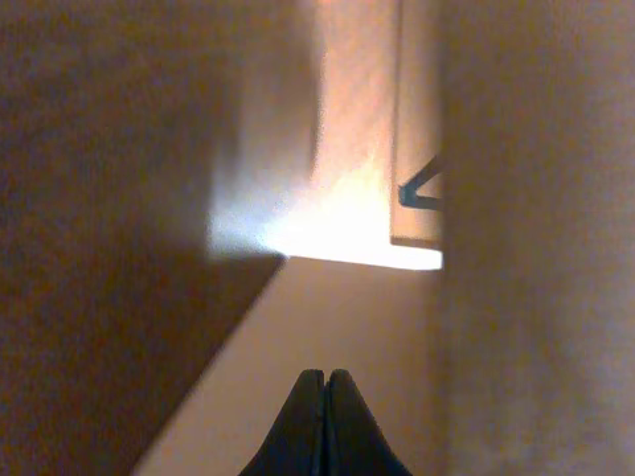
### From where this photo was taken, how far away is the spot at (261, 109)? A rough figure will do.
Around 0.21 m.

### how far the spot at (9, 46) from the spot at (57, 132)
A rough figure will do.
It's about 0.02 m.

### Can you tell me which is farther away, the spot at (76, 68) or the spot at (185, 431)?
The spot at (185, 431) sits farther back.

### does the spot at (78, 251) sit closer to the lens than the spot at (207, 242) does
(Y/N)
Y

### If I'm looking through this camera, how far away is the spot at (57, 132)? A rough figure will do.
The depth is 0.10 m.

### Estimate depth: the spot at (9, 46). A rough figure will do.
Roughly 0.09 m from the viewpoint.

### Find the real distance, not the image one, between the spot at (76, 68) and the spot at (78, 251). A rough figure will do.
Somewhere around 0.04 m.

